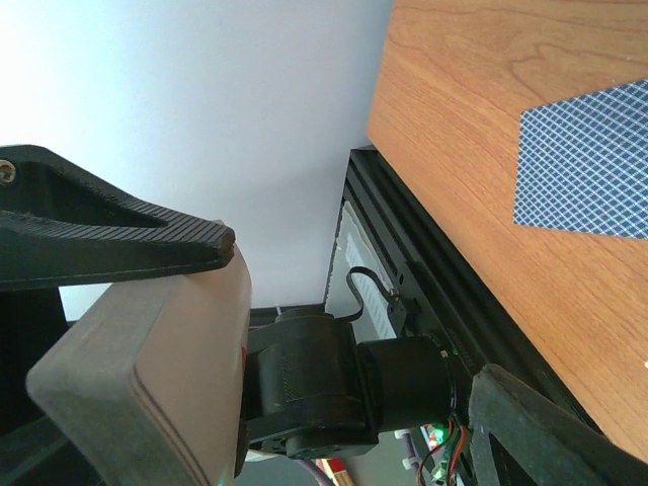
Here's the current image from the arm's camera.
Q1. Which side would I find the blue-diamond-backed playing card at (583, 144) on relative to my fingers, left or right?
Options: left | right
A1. right

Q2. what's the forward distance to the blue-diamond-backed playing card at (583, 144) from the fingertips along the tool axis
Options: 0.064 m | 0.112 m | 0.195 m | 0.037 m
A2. 0.112 m

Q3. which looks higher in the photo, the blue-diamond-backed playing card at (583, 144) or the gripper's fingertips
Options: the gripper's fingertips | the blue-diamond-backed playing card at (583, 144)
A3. the blue-diamond-backed playing card at (583, 144)

